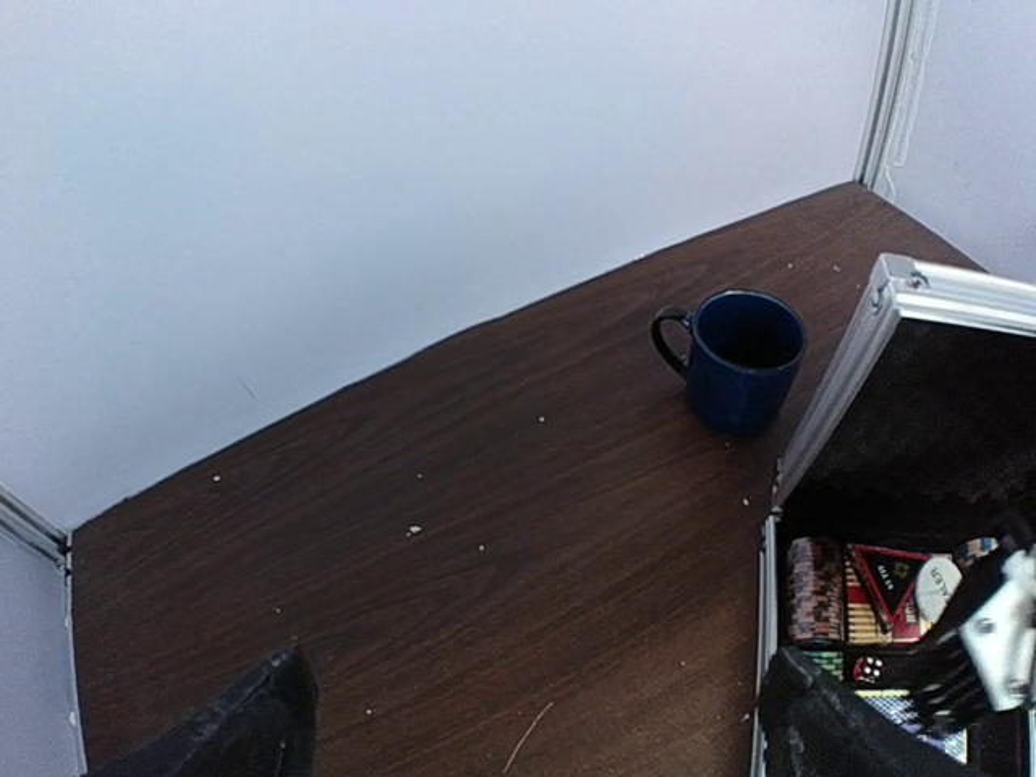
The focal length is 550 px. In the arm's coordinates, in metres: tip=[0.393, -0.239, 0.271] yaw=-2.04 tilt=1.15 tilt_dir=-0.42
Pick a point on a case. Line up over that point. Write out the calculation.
Case: at (912, 449)
Spot straight below the gripper: (579, 765)
Offset right in the image ~ 0.203 m
Offset up in the image ~ 0.134 m
Image right, in the arm's axes = (cos(yaw), sin(yaw)) = (cos(-2.04), sin(-2.04)) = (-0.452, -0.892)
Image up, in the arm's axes = (-sin(yaw), cos(yaw)) = (0.892, -0.452)
Move = offset right * image right + offset up * image up = 0.203 * (-0.452, -0.892) + 0.134 * (0.892, -0.452) = (0.028, -0.242) m
Goal = tip + move = (0.393, -0.239) + (0.028, -0.242) = (0.421, -0.481) m
Distance to move = sqrt(0.028**2 + (-0.242)**2) = 0.244 m
Lined up before moving (within 0.02 m)? 0.244 >= 0.02, so no
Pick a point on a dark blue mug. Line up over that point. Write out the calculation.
Dark blue mug: at (738, 371)
Spot straight below the gripper: (579, 765)
Offset right in the image ~ 0.123 m
Offset up in the image ~ 0.236 m
Image right, in the arm's axes = (cos(yaw), sin(yaw)) = (cos(-2.04), sin(-2.04)) = (-0.452, -0.892)
Image up, in the arm's axes = (-sin(yaw), cos(yaw)) = (0.892, -0.452)
Move = offset right * image right + offset up * image up = 0.123 * (-0.452, -0.892) + 0.236 * (0.892, -0.452) = (0.155, -0.216) m
Goal = tip + move = (0.393, -0.239) + (0.155, -0.216) = (0.548, -0.455) m
Distance to move = sqrt(0.155**2 + (-0.216)**2) = 0.266 m
Lined up before moving (within 0.02 m)? 0.266 >= 0.02, so no
